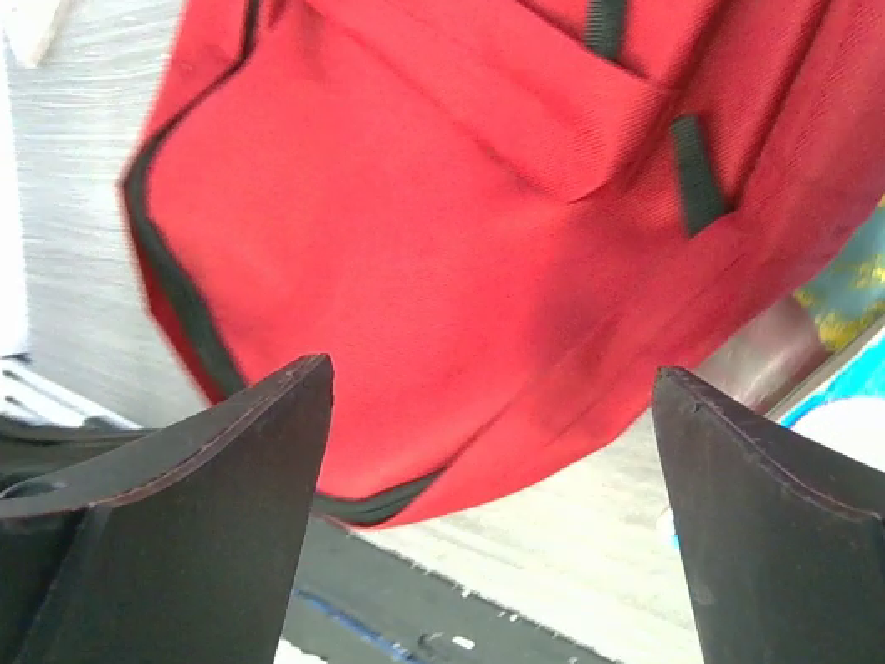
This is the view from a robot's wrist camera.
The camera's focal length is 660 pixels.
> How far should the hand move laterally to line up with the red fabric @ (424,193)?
Should be 1.2 in left.
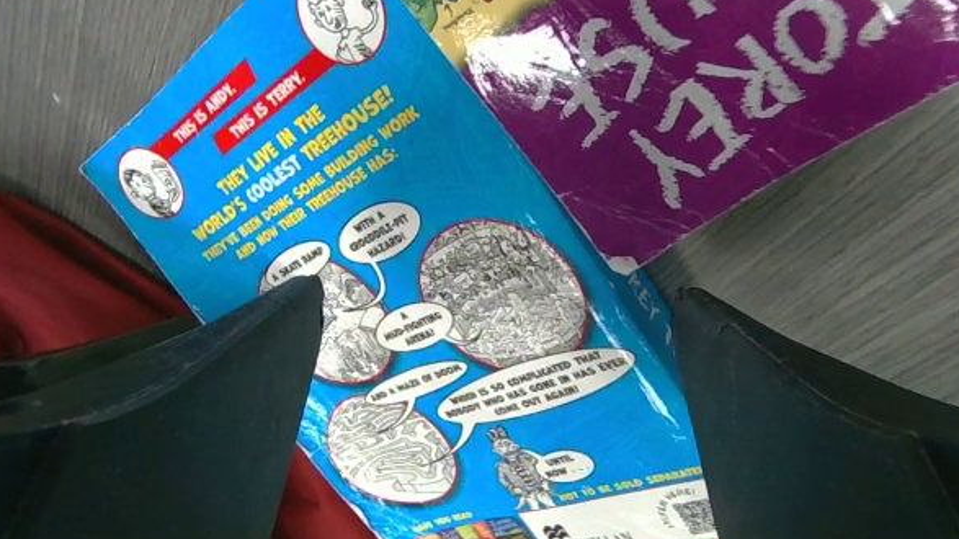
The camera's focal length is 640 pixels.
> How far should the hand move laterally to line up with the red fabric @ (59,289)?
Should be 6.7 in left.
